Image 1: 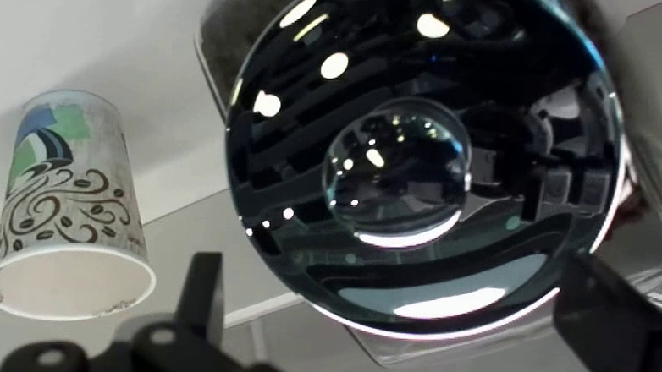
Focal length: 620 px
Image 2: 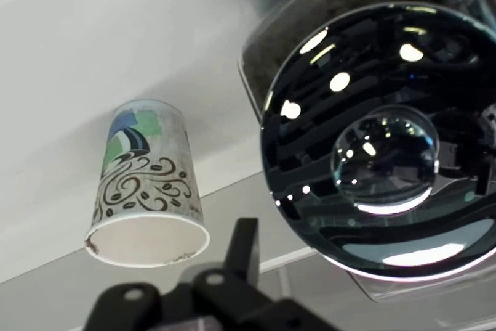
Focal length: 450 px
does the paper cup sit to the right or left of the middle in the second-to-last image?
Left

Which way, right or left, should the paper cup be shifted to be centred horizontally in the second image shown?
Right

